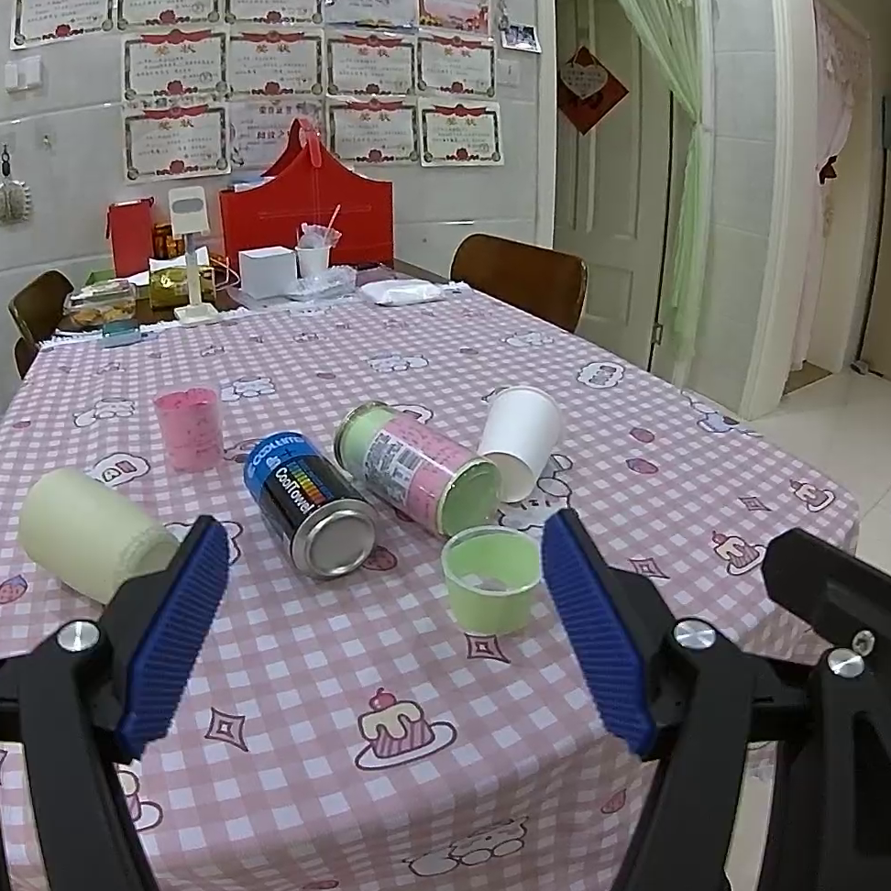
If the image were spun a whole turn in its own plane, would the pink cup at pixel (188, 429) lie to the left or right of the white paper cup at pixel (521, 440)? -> Left.
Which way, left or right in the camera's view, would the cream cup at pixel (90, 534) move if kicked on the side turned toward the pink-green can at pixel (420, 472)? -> Left.
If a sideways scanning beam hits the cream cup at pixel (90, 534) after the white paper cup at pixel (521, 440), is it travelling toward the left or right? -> Left.
